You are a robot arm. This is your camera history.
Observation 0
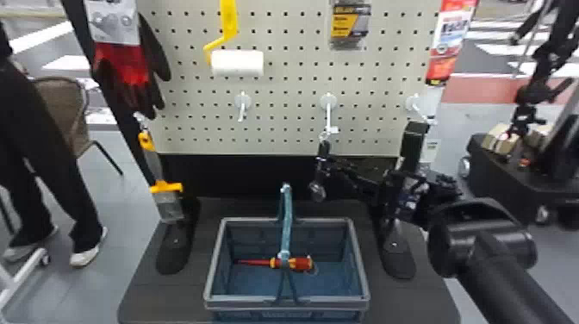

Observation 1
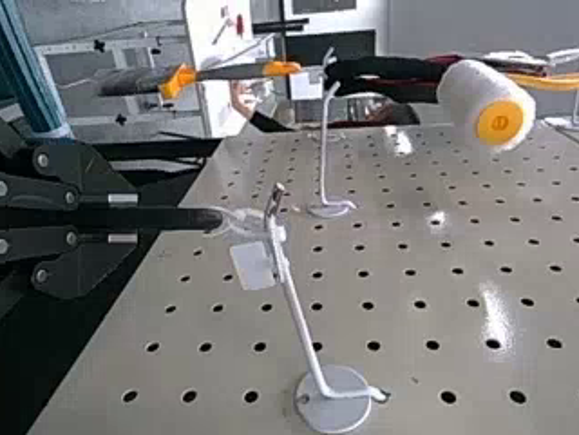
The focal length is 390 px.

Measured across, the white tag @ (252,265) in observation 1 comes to 0.6 inches.
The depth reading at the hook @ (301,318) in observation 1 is 6.1 inches.
